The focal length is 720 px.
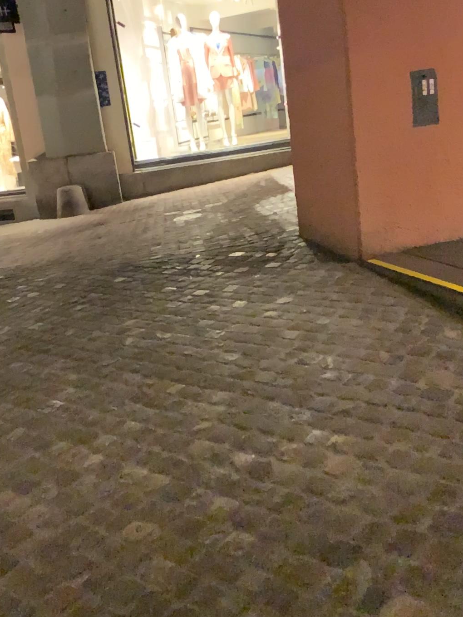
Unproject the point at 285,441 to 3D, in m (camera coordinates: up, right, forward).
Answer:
(-0.46, 0.19, 2.51)

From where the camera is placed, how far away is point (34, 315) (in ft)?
14.6

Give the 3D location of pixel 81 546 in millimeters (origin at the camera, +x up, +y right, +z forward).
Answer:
(-722, -453, 2170)

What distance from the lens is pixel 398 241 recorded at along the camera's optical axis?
4327mm

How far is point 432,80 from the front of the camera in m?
4.15

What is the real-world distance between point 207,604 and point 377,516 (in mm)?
540

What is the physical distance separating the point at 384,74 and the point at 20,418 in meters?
2.69

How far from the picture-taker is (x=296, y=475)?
91.0 inches

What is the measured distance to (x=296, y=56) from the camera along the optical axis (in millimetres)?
4268

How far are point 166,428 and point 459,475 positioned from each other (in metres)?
1.12

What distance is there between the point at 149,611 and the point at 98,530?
0.44 meters

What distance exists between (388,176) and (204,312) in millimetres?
1347

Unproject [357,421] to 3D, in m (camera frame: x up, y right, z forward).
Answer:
(-0.39, 0.44, 2.54)

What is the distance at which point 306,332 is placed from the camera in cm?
339

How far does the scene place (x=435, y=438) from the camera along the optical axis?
2.35 meters

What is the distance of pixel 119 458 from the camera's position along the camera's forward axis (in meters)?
2.63

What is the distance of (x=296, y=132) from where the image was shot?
4562 mm

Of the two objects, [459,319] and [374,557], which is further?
[459,319]

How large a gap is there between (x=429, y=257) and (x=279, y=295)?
86cm
